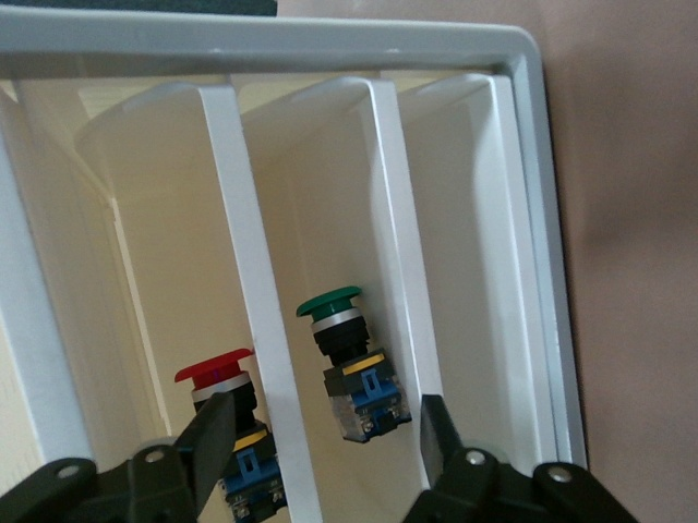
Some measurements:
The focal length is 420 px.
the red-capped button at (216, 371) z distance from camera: 19.9 centimetres
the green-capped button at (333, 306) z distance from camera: 22.8 centimetres
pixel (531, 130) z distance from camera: 20.3 centimetres
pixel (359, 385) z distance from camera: 21.7 centimetres
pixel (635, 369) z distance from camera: 19.2 centimetres
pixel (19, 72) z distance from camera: 12.4 centimetres
